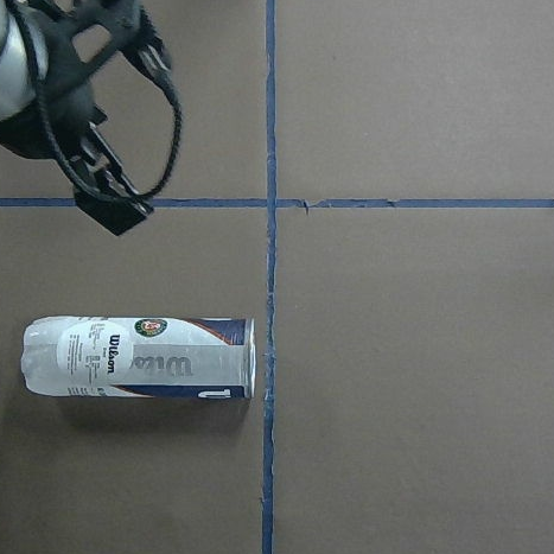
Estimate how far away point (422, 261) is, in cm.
87.7
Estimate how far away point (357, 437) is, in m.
0.811
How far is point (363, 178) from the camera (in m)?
0.905
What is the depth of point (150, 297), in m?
0.859
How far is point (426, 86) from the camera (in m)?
0.952
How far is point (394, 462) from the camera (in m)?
0.798
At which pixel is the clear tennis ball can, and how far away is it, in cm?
(63, 355), 76.2 cm
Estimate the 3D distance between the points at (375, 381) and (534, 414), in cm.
15.9
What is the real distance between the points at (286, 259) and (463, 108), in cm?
27.3
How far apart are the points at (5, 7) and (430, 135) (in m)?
0.567
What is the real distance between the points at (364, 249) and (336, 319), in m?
0.087
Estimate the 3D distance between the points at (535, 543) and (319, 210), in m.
0.399
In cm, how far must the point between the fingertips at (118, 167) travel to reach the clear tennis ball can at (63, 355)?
19.3
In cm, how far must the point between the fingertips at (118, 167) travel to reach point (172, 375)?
21.1
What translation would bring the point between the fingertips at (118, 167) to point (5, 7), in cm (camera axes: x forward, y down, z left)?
-21.2, -5.5, 1.9
